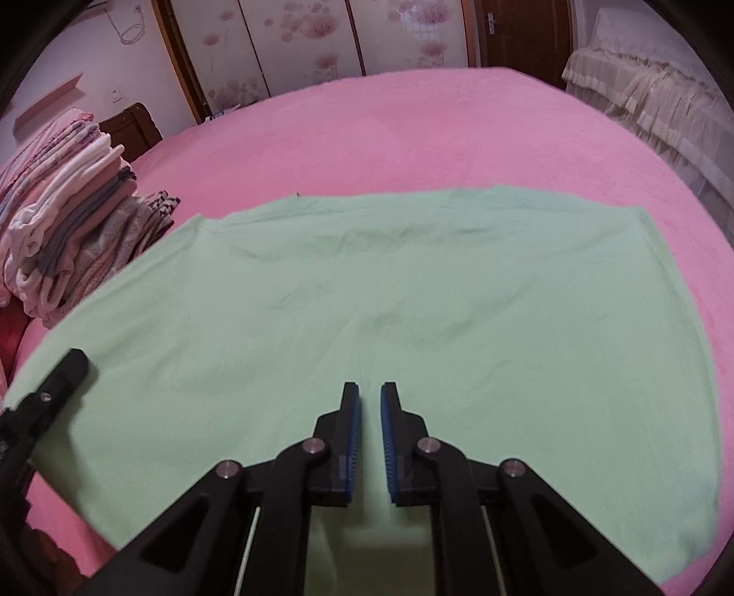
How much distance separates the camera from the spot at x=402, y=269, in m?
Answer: Estimated at 0.175 m.
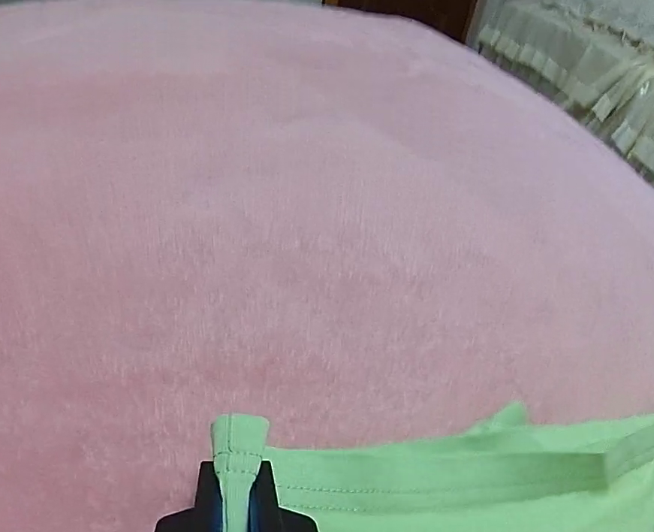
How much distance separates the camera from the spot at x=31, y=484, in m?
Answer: Estimated at 0.085 m.
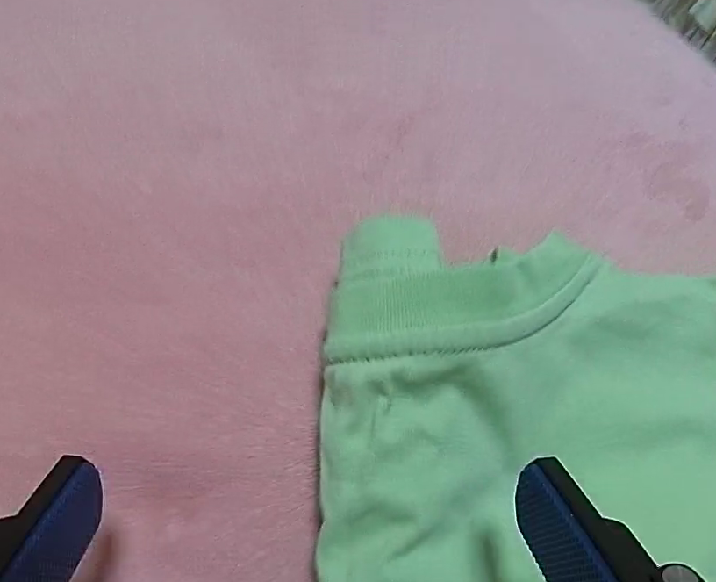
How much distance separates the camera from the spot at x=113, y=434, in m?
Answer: Estimated at 0.130 m.
